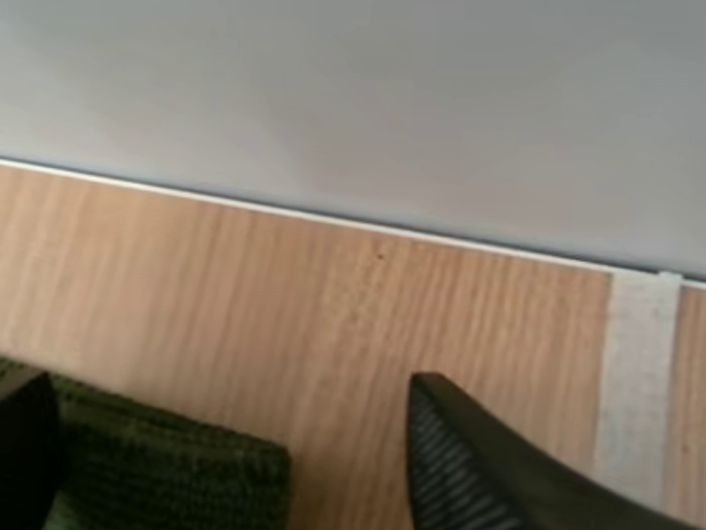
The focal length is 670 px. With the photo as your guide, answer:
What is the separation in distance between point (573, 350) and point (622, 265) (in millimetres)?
20

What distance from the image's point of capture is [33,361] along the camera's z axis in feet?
0.440

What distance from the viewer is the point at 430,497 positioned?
10.3cm

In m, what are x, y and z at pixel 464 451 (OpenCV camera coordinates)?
(0.014, 0.024, 0.089)

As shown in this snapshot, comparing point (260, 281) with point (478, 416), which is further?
point (260, 281)

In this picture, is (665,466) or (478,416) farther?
(665,466)

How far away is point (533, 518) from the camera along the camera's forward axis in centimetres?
7.0

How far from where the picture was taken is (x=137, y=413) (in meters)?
0.127

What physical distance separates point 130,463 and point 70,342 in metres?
0.033

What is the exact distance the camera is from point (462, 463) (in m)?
0.090

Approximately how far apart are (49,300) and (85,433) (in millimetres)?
33

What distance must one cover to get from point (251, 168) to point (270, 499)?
2.42 inches

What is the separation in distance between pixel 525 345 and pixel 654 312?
2.5 cm

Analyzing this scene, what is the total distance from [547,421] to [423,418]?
30 millimetres

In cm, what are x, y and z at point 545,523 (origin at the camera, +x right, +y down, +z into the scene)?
(1.9, 2.5, 6.9)

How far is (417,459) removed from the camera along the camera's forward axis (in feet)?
0.359

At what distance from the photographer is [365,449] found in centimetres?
12.6

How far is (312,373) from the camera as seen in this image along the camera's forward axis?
130 millimetres

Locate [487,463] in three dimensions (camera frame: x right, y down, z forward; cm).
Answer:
(1.6, 2.4, 8.3)

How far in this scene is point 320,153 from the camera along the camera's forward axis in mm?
123
